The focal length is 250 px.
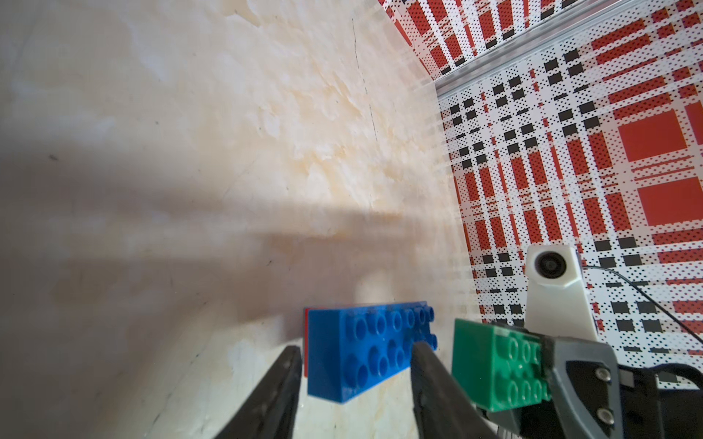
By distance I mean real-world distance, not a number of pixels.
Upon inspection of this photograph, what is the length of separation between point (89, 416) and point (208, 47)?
0.163 m

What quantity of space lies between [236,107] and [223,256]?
0.273 feet

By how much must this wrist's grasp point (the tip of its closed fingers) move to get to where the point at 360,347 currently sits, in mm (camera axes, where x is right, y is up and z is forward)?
(2, -1, 9)

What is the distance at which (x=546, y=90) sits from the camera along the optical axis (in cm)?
53.3

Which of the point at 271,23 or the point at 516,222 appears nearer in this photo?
the point at 271,23

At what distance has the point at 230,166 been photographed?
0.137 metres

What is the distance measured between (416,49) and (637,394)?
1.894 feet

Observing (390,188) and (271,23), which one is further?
(390,188)

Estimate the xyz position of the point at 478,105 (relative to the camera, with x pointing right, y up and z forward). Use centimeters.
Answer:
(30.5, 25.7, 60.9)

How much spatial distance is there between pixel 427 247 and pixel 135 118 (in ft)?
1.066

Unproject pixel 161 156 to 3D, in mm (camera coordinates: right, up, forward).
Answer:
(-87, 26, 111)

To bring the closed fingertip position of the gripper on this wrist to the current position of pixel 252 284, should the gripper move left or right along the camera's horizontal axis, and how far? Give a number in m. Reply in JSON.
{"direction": "left", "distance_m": 0.056}

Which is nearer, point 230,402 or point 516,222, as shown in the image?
point 230,402

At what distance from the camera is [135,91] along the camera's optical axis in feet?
0.354

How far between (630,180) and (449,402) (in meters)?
0.633

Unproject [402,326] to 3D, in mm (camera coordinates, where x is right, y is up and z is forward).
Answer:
(26, -56, 135)

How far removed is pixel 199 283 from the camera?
113 mm

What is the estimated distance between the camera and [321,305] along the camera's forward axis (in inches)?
6.72

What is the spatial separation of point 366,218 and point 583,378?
18.3 cm

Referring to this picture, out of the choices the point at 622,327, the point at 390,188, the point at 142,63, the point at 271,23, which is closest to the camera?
the point at 142,63

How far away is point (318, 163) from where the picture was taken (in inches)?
7.80

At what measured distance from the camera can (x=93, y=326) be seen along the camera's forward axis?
85 millimetres

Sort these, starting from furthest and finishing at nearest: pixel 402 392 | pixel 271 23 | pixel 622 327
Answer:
pixel 622 327 → pixel 402 392 → pixel 271 23

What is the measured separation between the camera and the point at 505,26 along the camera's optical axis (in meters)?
0.513

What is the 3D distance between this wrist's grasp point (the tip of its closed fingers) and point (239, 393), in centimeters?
6.7

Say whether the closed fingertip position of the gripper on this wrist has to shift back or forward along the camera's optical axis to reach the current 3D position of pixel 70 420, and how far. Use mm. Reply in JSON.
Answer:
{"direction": "back", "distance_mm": 18}

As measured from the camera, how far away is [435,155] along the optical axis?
47.9cm
